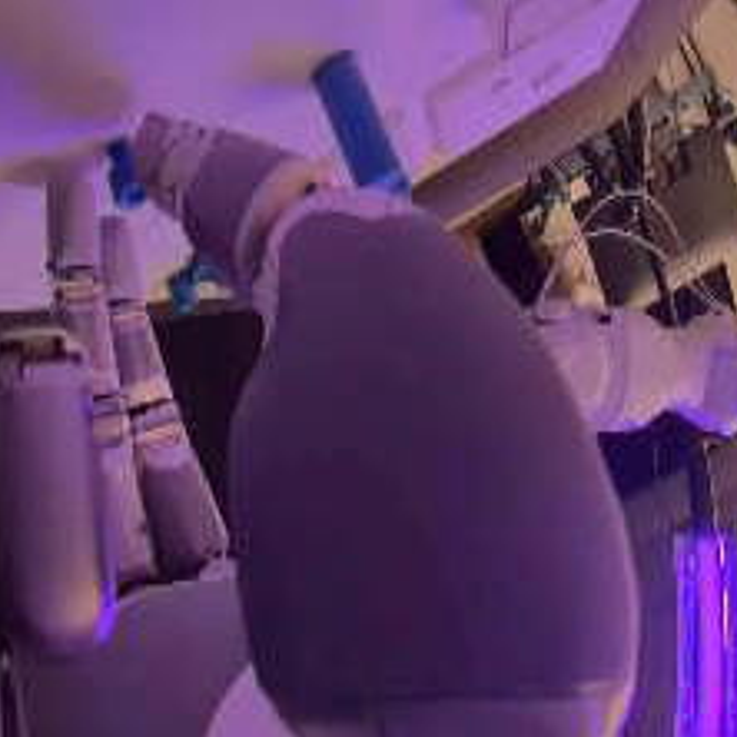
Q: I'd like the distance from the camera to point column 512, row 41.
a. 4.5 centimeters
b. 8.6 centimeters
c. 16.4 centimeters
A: c
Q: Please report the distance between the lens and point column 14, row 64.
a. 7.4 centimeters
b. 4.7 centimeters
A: a
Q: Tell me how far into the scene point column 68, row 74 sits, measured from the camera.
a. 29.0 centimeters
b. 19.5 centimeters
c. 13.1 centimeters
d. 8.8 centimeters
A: d
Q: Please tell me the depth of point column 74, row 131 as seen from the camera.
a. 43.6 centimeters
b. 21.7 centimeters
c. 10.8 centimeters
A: c
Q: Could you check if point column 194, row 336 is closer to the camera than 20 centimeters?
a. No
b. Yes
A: a
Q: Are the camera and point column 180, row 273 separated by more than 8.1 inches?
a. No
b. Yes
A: b
